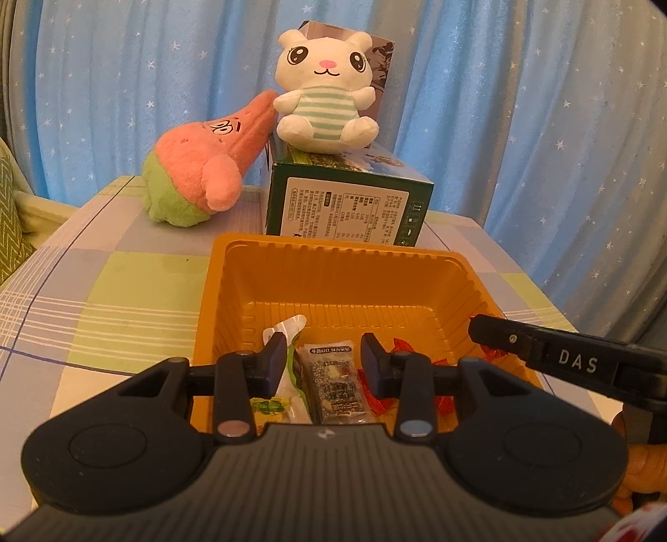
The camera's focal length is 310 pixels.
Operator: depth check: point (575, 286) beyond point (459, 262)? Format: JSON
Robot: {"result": true}
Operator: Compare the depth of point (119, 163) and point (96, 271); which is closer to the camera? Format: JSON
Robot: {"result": "point (96, 271)"}
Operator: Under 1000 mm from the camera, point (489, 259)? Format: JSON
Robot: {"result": true}
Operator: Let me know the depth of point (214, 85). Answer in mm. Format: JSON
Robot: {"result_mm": 615}
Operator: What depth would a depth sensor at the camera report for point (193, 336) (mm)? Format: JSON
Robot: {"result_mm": 267}
